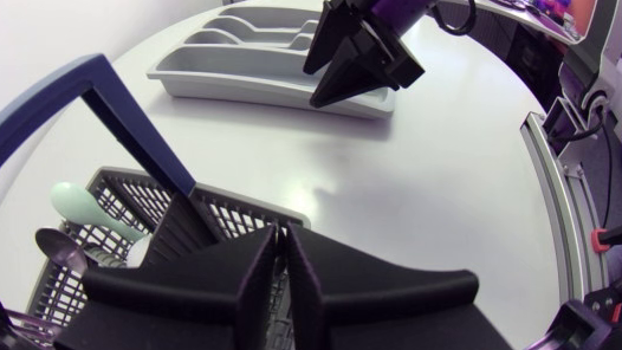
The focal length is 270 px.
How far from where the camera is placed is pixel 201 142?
31.6 cm

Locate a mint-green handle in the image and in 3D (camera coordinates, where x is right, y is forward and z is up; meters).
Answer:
(79, 201), at (-0.144, 0.122, -0.019)

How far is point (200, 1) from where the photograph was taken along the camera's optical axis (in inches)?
33.01

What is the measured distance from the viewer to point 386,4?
169 millimetres

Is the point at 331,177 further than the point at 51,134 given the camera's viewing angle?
No

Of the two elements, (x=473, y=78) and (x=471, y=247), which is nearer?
(x=471, y=247)

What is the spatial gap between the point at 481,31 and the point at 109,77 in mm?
2397

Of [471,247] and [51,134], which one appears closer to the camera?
[471,247]

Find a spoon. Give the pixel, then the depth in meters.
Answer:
(60, 248), 0.106 meters

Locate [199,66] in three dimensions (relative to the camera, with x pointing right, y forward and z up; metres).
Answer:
(-0.187, 0.400, 0.184)

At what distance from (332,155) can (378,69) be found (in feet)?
0.454

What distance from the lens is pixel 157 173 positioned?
109 mm

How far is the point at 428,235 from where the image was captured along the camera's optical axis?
0.240 meters

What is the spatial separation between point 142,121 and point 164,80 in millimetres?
325

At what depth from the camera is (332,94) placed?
0.219 m

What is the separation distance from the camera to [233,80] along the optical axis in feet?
1.019

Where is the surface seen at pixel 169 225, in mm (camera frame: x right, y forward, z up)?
(-77, 131, -29)

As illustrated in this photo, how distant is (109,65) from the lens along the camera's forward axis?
6.2cm

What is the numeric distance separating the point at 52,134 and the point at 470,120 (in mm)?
751
